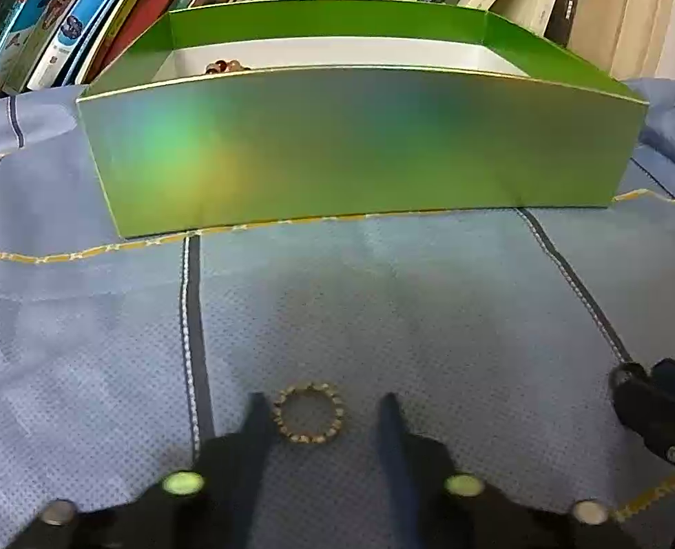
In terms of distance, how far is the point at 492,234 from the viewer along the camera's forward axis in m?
0.196

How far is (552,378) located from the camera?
0.140 meters

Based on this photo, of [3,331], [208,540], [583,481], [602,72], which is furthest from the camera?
[602,72]

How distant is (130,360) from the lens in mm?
138

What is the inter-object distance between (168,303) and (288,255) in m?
0.054

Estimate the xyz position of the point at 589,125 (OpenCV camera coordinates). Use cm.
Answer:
(12.7, -7.6, 17.7)

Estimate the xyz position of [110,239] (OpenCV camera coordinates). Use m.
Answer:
(-0.110, -0.018, 0.184)

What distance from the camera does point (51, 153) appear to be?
0.814 feet

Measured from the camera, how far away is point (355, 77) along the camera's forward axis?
14.8cm

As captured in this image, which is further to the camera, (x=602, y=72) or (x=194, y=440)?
(x=602, y=72)

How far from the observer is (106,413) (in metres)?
0.122

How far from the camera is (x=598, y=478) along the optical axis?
111mm

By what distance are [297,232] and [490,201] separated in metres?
0.099

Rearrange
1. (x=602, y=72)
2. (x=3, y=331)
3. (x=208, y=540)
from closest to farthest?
1. (x=208, y=540)
2. (x=3, y=331)
3. (x=602, y=72)

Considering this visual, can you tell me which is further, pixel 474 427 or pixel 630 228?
pixel 630 228

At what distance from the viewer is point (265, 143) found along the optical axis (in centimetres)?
16.3

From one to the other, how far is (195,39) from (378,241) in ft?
0.803

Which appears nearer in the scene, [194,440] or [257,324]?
[194,440]

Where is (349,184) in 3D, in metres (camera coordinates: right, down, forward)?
(0.005, -0.040, 0.185)

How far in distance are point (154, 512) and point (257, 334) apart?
87 millimetres

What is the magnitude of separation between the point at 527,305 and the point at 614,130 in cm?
11.3

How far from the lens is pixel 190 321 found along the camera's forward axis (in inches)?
5.98

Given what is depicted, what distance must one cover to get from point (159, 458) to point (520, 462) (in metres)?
0.114
